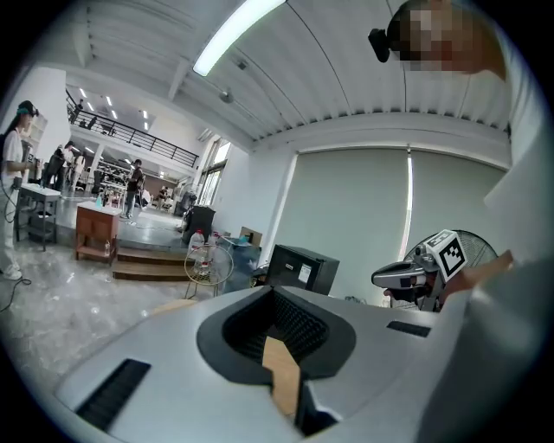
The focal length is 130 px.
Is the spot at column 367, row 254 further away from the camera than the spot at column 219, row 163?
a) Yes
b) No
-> b)
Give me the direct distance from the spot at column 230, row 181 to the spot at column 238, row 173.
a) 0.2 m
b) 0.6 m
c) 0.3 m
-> c)
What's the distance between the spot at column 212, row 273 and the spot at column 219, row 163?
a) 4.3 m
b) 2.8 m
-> a)
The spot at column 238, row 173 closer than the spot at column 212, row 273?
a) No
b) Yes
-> a)
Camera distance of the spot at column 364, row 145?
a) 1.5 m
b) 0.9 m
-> a)
